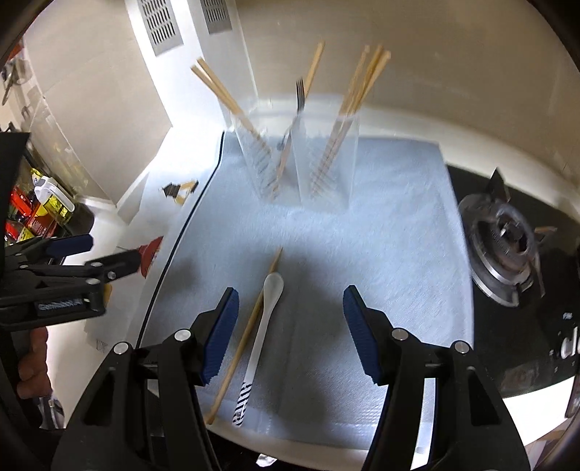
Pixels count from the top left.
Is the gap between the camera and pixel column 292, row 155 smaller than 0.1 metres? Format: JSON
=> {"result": false}
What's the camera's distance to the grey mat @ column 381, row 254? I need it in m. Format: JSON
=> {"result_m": 0.261}
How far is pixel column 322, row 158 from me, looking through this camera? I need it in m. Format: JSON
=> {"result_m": 0.245}
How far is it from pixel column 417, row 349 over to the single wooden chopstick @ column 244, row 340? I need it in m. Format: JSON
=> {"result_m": 0.204}
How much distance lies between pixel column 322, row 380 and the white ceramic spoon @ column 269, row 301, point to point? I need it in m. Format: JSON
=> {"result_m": 0.108}
